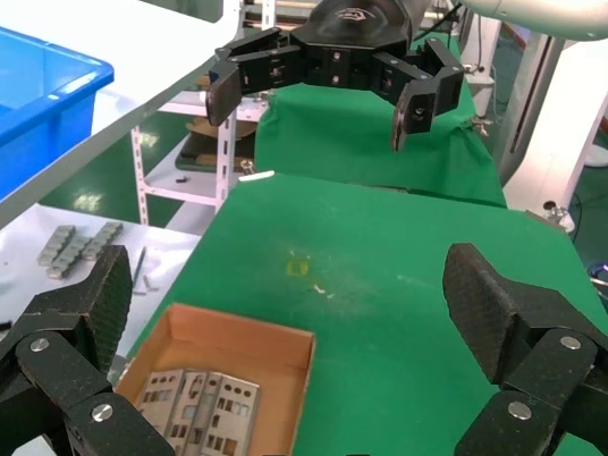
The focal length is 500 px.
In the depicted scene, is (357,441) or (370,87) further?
(357,441)

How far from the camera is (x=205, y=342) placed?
0.596 metres

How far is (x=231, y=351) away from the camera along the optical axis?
59.4cm

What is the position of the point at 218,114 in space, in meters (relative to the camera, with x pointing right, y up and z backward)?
(-0.050, 0.065, -0.280)

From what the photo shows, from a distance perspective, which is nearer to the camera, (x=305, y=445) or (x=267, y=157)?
(x=305, y=445)

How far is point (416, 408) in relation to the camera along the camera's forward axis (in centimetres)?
56.1

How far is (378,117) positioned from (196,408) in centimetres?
105.8

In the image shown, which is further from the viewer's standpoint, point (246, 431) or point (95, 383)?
point (246, 431)

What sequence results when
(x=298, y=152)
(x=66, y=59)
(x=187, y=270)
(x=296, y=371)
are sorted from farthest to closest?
(x=298, y=152)
(x=187, y=270)
(x=296, y=371)
(x=66, y=59)

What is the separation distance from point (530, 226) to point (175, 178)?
50.70 inches

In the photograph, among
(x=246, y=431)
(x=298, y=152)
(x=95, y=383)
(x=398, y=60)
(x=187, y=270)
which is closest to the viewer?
(x=95, y=383)

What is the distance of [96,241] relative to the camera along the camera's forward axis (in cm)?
91.8

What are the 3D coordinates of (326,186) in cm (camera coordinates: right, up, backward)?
(4.0, 7.9, -95.7)

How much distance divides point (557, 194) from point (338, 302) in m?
1.541

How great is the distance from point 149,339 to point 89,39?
39.9cm

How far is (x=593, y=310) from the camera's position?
0.732 m

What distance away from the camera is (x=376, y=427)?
0.536 m

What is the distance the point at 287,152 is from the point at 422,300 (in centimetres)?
84.7

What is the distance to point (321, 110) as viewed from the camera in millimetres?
1392

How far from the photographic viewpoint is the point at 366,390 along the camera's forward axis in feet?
1.882

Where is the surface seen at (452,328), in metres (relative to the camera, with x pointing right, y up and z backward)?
(0.193, -0.133, -0.675)

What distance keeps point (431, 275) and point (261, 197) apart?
0.323 m

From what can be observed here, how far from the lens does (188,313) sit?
1.907ft
